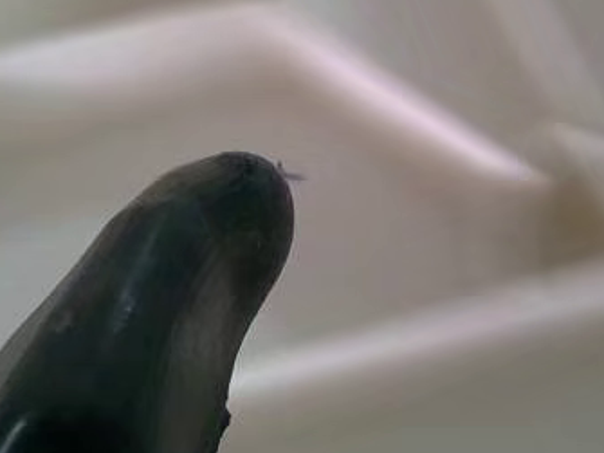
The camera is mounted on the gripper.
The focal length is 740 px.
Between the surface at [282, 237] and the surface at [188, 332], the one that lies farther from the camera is the surface at [282, 237].
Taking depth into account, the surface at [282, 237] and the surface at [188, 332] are 0.03 meters apart.
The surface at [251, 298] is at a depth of 0.10 meters.
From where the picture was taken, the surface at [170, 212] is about 0.08 meters away.
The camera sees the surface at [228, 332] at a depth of 0.09 meters.
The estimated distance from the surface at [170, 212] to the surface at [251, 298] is 0.02 meters.
